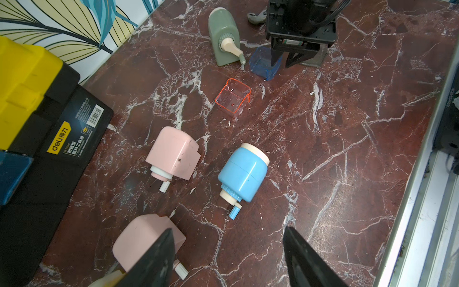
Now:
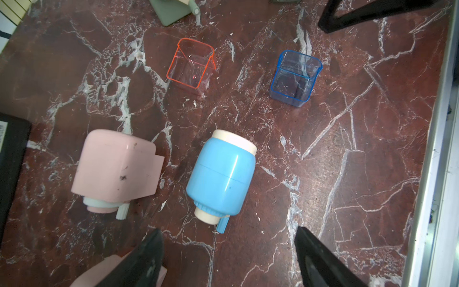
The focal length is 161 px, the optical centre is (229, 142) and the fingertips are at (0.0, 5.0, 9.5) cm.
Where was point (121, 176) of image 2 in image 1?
[178, 158]
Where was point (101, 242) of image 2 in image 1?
[143, 207]
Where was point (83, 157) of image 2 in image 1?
[157, 141]
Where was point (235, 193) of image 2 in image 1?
[250, 185]
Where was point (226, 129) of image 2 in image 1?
[251, 144]
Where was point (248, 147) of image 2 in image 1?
[265, 159]
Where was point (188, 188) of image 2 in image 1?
[220, 175]
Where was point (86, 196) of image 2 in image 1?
[153, 165]
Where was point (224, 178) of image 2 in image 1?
[245, 173]
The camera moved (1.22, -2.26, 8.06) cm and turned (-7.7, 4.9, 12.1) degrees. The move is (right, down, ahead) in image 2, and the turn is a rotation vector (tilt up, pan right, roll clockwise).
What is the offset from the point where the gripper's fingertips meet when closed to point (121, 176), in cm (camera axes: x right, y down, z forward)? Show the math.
In image 1: (178, 158)
Lens distortion: small
With the camera's turn undone = (178, 158) rotated by (7.7, -4.9, -12.1) degrees = (165, 149)
Parallax in x = 165 - 121 = 44 px
Pixels from centre = 165 - 229 = -64 px
Depth = (focal length * move right - pixels from centre * move ahead) / parallax = (161 * 1.22 - (-64) * 8.06) / 44 = (196.42 - (-515.84)) / 44 = 712.26 / 44 = 16.2 cm
Right of the camera = (x - centre x) * depth / focal length = (121 - 229) * 16.2 / 161 = -10.9 cm
Down from the camera = (y - centre y) * depth / focal length = (176 - 142) * 16.2 / 161 = 3.4 cm
Offset = (right, down, depth) - fingertips = (-10.9, 3.4, 16.2) - (0.0, 5.0, 9.5) = (-10.9, -1.6, 6.7) cm
If I closed now, would that point be between the fingertips? no
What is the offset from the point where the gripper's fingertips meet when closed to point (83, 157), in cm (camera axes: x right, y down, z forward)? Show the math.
In image 1: (157, 141)
Lens distortion: small
With the camera's turn undone = (157, 141) rotated by (7.7, -4.9, -12.1) degrees = (139, 136)
Parallax in x = 139 - 83 = 56 px
Pixels from centre = 139 - 229 = -90 px
Depth = (focal length * move right - pixels from centre * move ahead) / parallax = (161 * 1.22 - (-90) * 8.06) / 56 = (196.42 - (-725.4)) / 56 = 921.82 / 56 = 16.5 cm
Right of the camera = (x - centre x) * depth / focal length = (83 - 229) * 16.5 / 161 = -15.0 cm
Down from the camera = (y - centre y) * depth / focal length = (157 - 142) * 16.5 / 161 = 1.5 cm
Offset = (right, down, depth) - fingertips = (-15.0, 1.5, 16.5) - (0.0, 5.0, 9.5) = (-15.0, -3.5, 7.0) cm
If I closed now, would that point be between the fingertips? no
